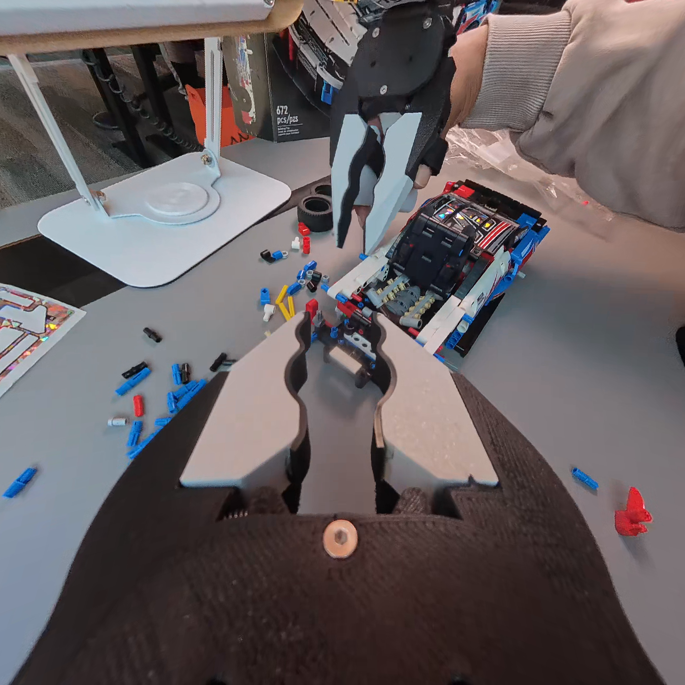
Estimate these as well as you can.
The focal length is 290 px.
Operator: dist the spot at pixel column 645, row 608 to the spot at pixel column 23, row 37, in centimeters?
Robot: Around 47.1 cm.
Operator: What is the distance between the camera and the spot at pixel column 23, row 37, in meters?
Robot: Around 0.158 m.
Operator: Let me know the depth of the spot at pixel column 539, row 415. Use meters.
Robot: Around 0.226 m.
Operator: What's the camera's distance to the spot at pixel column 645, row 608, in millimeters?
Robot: Around 163 mm.
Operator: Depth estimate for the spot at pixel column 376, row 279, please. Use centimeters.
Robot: Around 23.8 cm.
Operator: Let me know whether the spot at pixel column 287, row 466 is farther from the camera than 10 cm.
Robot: No.
